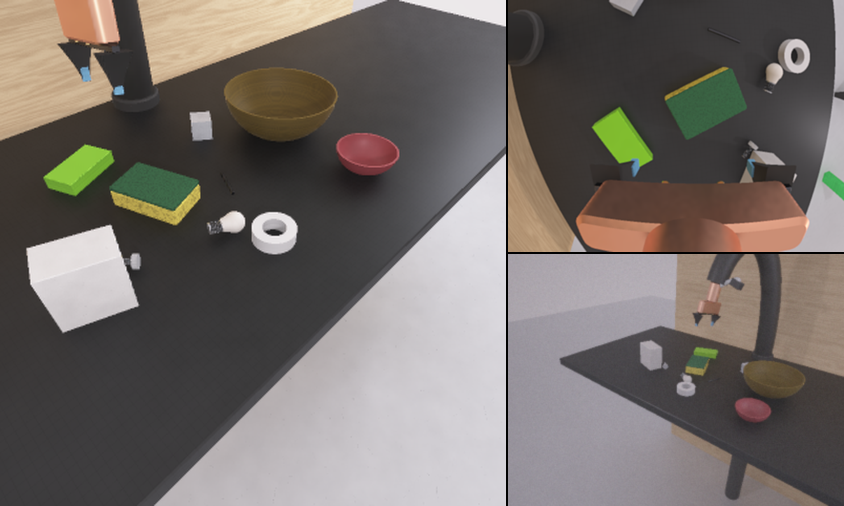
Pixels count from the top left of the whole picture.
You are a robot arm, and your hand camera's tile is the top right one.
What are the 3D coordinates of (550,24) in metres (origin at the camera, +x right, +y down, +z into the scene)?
(-0.197, -0.154, 0.241)

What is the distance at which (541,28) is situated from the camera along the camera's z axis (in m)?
0.233

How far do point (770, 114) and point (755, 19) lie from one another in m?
0.167

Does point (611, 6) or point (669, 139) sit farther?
point (669, 139)

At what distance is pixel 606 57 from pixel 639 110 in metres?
0.094

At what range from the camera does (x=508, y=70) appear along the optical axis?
39.4cm

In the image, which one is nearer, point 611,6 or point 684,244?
point 684,244

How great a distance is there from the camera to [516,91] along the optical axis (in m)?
0.267

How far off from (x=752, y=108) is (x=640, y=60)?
19.9 centimetres

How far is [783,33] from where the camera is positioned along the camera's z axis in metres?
0.282

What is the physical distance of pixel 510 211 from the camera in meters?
0.336

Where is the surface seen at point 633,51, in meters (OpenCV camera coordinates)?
(-0.063, -0.107, 0.273)

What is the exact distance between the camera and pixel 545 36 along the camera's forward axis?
9.68 inches

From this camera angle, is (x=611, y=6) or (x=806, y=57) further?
(x=806, y=57)

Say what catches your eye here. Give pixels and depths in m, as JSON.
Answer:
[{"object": "bolt", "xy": [749, 148], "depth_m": 0.337}, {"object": "box", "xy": [622, 138], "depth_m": 0.295}, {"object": "bulb", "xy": [773, 76], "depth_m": 0.283}, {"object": "sponge", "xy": [706, 102], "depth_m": 0.278}]

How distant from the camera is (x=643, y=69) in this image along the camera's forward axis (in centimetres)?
28.4

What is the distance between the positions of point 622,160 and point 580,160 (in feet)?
0.279

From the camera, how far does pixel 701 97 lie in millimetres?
275
